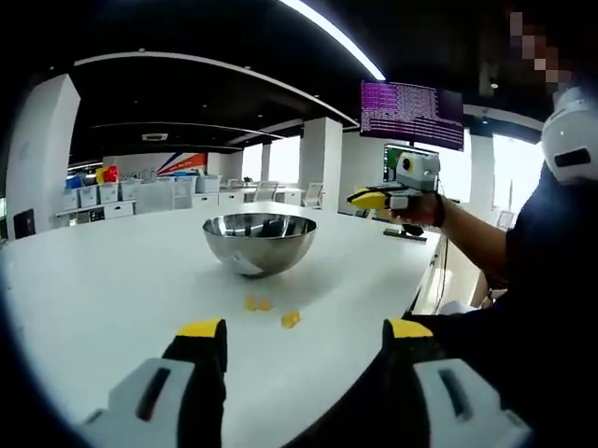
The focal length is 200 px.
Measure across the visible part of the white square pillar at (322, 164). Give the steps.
Actual span ≈ 102.5 cm
Edge pixels: (300, 163), (340, 165)
Apparent span = √((340 - 300)² + (165 - 163)²) = 40 px
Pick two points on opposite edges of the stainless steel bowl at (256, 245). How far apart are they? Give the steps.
Actual span ≈ 15.3 cm
Edge pixels: (209, 245), (310, 245)
Apparent span = 310 - 209 = 101 px
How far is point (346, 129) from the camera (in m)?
4.932
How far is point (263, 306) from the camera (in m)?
0.245
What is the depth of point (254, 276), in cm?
29.9
